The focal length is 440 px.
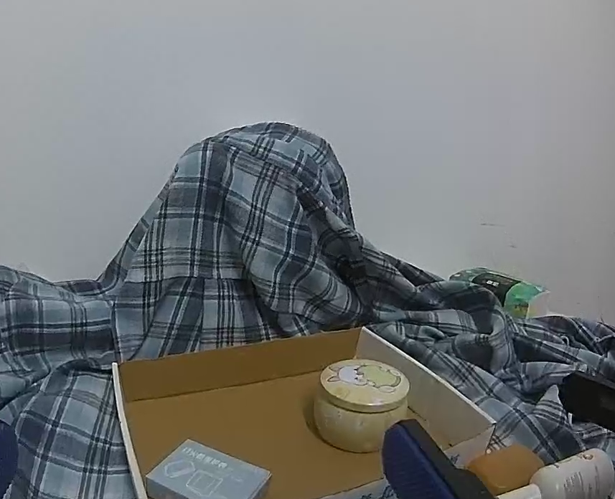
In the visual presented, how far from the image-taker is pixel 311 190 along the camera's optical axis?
1.361 feet

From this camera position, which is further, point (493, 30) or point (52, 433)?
point (493, 30)

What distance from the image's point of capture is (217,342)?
1.304ft

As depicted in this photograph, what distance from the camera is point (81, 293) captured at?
420 mm

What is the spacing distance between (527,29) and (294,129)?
56.5 cm

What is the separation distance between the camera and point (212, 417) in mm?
323

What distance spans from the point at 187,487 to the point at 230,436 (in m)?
0.083

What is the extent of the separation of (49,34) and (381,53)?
16.95 inches

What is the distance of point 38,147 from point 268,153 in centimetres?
27.4

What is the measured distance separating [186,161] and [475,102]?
50.1 centimetres

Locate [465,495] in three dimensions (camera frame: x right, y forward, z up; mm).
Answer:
(35, 76, -47)

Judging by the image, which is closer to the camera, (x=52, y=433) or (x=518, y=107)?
(x=52, y=433)

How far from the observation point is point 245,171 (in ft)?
1.301

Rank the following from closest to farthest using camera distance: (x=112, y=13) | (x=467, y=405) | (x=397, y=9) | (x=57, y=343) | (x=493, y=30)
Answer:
(x=467, y=405)
(x=57, y=343)
(x=112, y=13)
(x=397, y=9)
(x=493, y=30)

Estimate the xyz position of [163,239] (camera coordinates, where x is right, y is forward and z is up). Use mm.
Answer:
(-121, 360, 10)

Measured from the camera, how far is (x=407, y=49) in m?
0.589

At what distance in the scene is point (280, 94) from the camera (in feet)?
1.755

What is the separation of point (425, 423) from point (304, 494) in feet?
0.423

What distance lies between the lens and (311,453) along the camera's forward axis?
0.294 meters

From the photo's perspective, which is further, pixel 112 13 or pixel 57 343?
pixel 112 13

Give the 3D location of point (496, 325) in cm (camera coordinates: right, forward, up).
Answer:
(19.3, 41.1, -7.0)

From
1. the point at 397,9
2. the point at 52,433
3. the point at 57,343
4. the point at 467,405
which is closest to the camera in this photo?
the point at 52,433

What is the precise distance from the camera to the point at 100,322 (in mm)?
370
